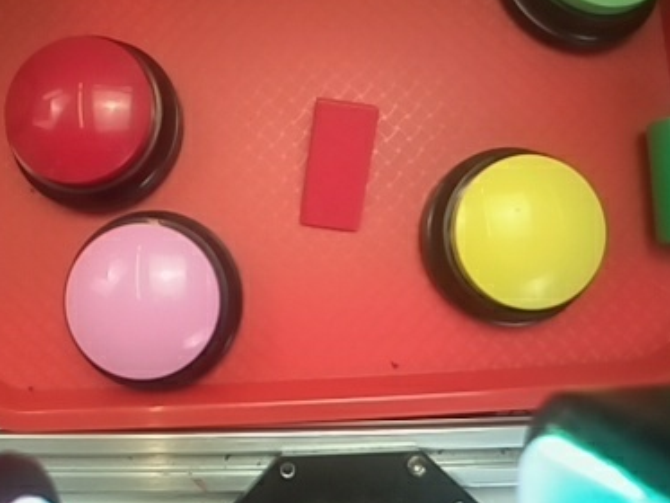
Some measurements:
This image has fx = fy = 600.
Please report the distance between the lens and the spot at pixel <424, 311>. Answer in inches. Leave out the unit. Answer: 11.8
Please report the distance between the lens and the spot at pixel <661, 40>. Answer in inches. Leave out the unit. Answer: 12.8
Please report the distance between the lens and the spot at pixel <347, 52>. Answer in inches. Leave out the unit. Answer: 12.3
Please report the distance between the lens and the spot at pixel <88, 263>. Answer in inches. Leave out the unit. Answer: 10.4
